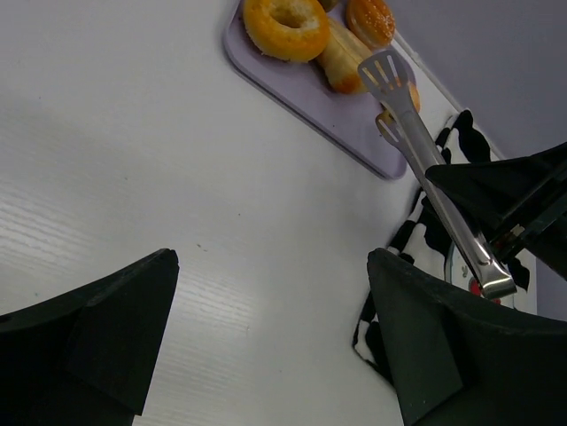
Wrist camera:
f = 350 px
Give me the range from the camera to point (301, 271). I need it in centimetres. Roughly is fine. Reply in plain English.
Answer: That's 36 cm.
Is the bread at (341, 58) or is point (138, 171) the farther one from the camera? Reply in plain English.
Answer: That would be the bread at (341, 58).
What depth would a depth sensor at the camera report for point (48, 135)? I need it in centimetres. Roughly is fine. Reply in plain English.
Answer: The camera is 24 cm from point (48, 135).
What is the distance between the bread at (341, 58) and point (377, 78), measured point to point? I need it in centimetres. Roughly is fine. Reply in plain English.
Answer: ~6 cm
